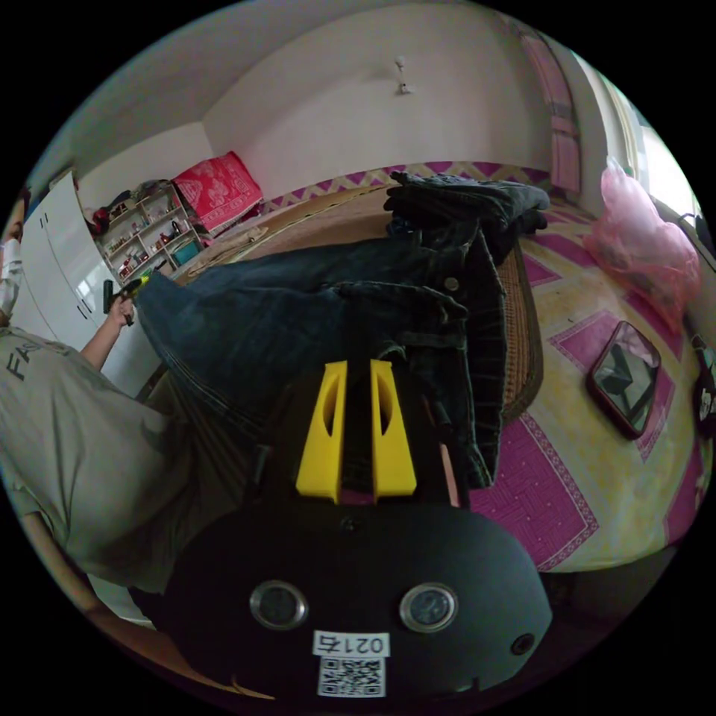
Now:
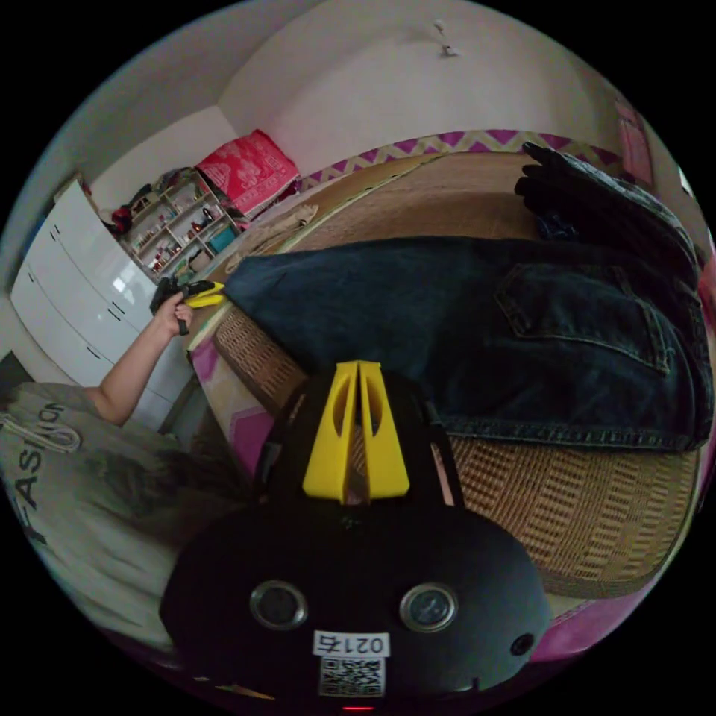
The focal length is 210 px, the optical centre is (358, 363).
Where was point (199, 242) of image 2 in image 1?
[165, 253]
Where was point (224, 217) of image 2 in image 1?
[190, 232]
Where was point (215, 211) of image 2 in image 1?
[183, 225]
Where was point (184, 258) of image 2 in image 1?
[150, 267]
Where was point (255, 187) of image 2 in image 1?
[222, 206]
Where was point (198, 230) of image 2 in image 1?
[165, 242]
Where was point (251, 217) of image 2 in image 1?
[215, 234]
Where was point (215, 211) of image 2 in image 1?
[182, 225]
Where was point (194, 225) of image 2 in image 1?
[162, 236]
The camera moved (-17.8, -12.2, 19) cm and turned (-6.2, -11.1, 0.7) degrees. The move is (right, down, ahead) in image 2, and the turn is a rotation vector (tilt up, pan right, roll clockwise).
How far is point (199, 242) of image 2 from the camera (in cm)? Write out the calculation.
Same point in image 1: (165, 253)
Lens distortion: too large to triangulate
Estimated depth ≈ 179.7 cm
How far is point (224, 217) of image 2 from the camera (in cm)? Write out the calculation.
Same point in image 1: (190, 232)
Lens distortion: too large to triangulate
Estimated depth ≈ 182.0 cm
